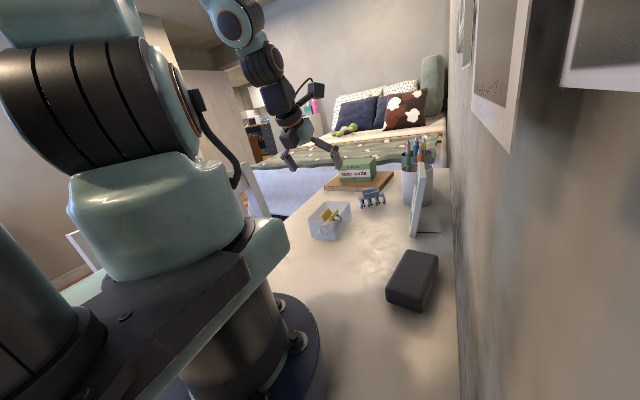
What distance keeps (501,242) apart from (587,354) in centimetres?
9.8

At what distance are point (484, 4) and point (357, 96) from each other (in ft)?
9.695

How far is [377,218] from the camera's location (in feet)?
1.762

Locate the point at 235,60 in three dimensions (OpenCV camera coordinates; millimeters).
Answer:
(-1555, -2568, 4142)

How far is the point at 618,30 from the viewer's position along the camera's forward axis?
0.077ft

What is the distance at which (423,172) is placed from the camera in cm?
40.9

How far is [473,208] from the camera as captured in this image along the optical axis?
276 mm

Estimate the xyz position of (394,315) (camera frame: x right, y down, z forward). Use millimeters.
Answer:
(98, 153, 297)

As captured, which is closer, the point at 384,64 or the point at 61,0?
the point at 61,0

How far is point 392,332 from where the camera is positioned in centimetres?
27.7

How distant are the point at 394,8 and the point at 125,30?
3.236 meters

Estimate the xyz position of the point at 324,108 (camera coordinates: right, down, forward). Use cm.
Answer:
(6.6, -134.6, 330.9)

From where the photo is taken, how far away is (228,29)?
0.263 m

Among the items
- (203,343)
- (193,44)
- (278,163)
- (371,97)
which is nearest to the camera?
(203,343)

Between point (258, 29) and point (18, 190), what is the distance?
9.529 feet

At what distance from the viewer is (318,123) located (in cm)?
330.8

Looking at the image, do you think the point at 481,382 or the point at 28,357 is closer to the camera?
the point at 28,357

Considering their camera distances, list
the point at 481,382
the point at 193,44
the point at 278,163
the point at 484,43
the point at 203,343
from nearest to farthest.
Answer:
the point at 484,43
the point at 203,343
the point at 481,382
the point at 278,163
the point at 193,44

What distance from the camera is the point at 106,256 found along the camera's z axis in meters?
0.134

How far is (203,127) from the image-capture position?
0.554 feet

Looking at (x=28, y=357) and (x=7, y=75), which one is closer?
(x=28, y=357)

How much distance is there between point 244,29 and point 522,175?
307 mm

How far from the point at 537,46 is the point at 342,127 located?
99.02 inches
